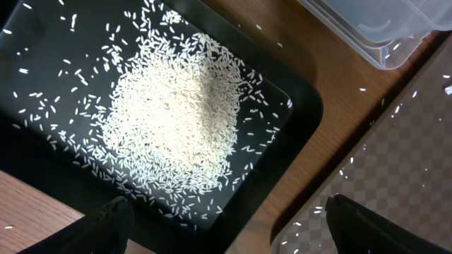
* **the black tray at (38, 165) ahead of fingertips along the gripper's pointing direction:** 8.8 centimeters.
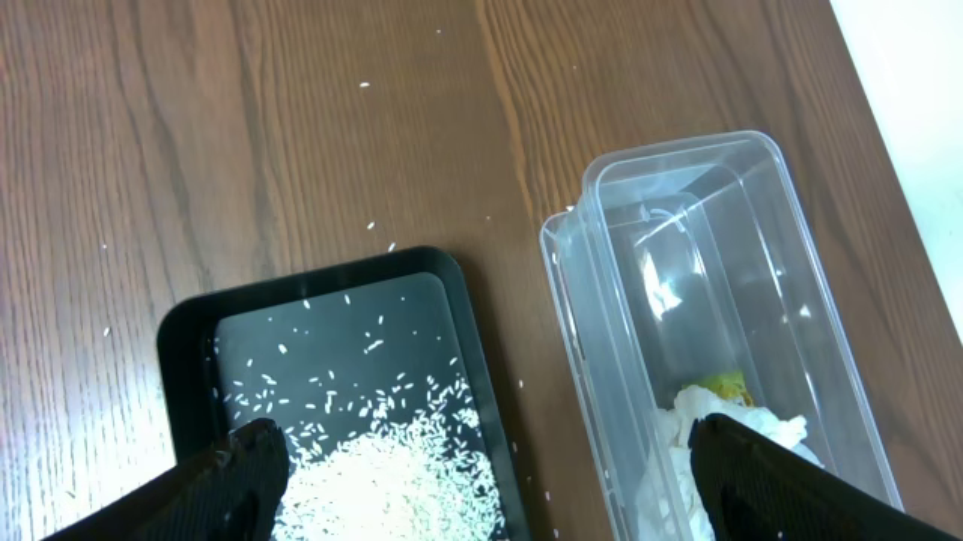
* **the black tray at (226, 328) ahead of fingertips along the gripper's pointing direction:** 20.3 centimeters.
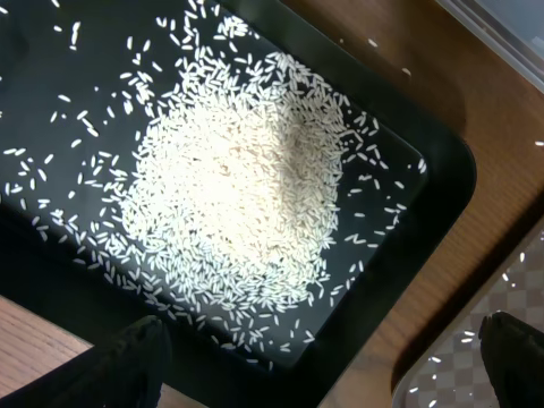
* **the black tray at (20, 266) ahead of fingertips along the gripper's pointing direction:** 8.8 centimeters.
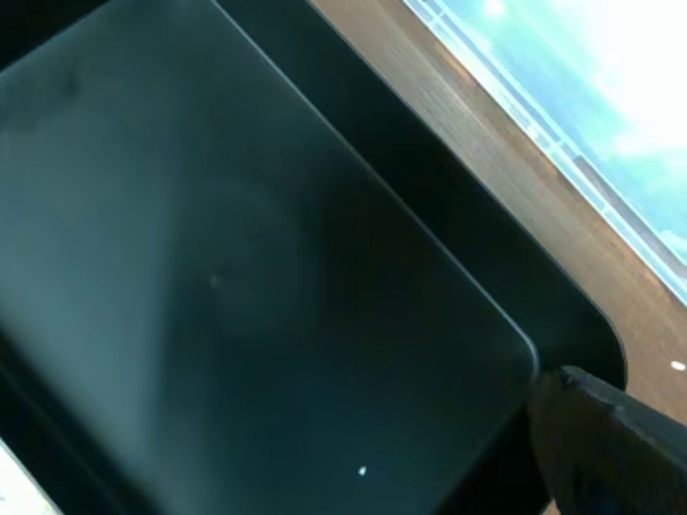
* **the black tray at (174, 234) ahead of fingertips along the gripper's pointing direction:** 15.1 centimeters.
